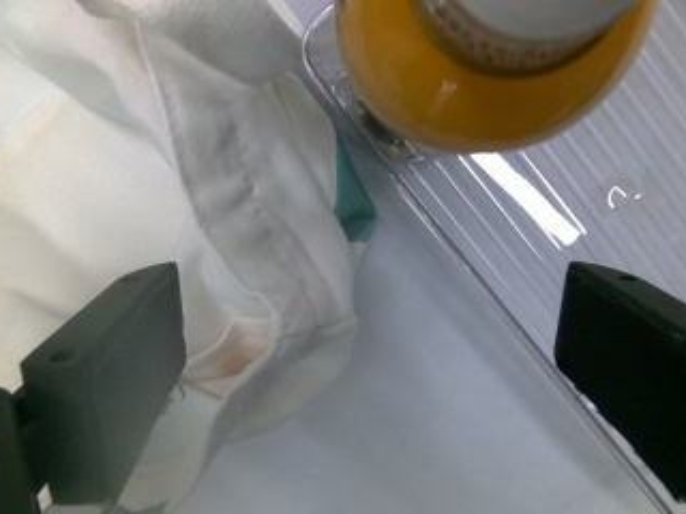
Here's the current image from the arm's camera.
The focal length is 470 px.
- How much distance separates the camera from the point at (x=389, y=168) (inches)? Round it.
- 9 in.
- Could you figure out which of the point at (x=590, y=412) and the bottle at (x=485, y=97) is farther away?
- The point at (x=590, y=412).
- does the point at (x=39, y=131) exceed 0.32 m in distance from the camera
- No.
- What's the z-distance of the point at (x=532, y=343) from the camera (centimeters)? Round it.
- 23 cm.
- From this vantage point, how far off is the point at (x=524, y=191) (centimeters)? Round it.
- 22 cm.
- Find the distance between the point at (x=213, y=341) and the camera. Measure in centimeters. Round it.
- 20 cm.
